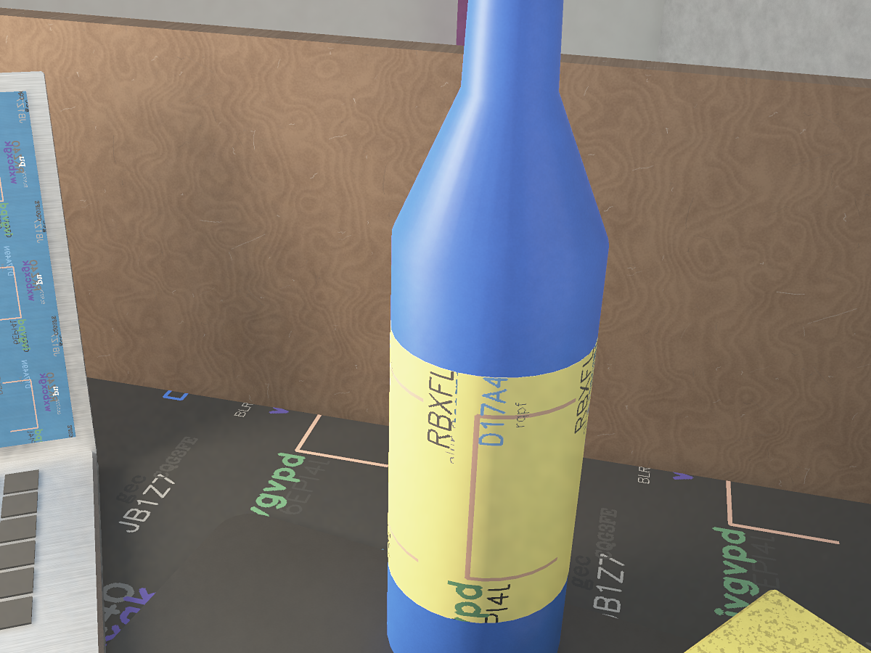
Compare the depth of the point at (x=477, y=83) and the point at (x=30, y=322). Which is farther? Format: JSON Answer: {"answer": "point at (x=30, y=322)"}
Compare the depth of the point at (x=115, y=601) and the point at (x=554, y=453). Which is farther? Format: JSON Answer: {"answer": "point at (x=115, y=601)"}
Report the depth value at the point at (x=579, y=437). [inches] Format: JSON Answer: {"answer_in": 14.0}
What's the z-distance of the point at (x=602, y=286) from the camera? [inches] Format: JSON Answer: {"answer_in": 13.2}
